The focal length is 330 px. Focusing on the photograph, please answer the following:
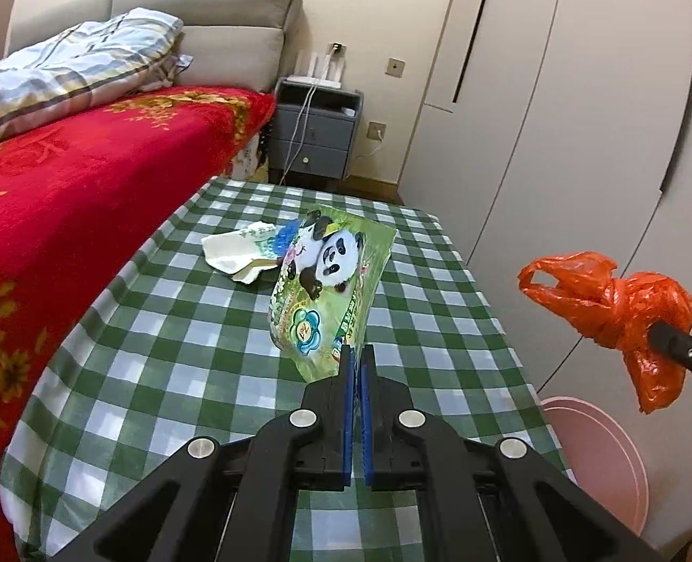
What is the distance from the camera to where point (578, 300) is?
0.17 m

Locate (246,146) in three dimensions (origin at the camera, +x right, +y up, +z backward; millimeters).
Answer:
(-297, 398, -879)

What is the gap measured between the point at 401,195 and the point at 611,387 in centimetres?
133.6

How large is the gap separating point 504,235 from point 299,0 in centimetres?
127.4

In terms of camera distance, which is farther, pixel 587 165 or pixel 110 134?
pixel 587 165

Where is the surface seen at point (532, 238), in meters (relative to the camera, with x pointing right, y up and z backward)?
(0.398, 0.090, -0.614)

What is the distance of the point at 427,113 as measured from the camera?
4.310 feet

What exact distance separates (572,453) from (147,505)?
53.7 centimetres

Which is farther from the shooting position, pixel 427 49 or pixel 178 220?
pixel 427 49

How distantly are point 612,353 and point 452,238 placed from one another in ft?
2.22

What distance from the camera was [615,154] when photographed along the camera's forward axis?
0.38 metres

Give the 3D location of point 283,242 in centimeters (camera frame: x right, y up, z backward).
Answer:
(-7.7, 4.8, -39.9)

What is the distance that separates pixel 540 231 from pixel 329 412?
661 millimetres

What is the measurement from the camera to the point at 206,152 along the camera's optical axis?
0.57 meters

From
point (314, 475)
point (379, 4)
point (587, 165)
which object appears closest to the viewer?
point (314, 475)

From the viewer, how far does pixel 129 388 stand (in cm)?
21.7

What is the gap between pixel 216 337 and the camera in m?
0.29

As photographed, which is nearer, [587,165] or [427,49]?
[587,165]

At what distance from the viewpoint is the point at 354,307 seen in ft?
0.43

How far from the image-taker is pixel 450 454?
64mm

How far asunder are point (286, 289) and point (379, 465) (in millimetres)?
112

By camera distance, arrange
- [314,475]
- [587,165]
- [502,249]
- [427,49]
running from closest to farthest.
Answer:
[314,475]
[587,165]
[502,249]
[427,49]

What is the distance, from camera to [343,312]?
0.445 ft
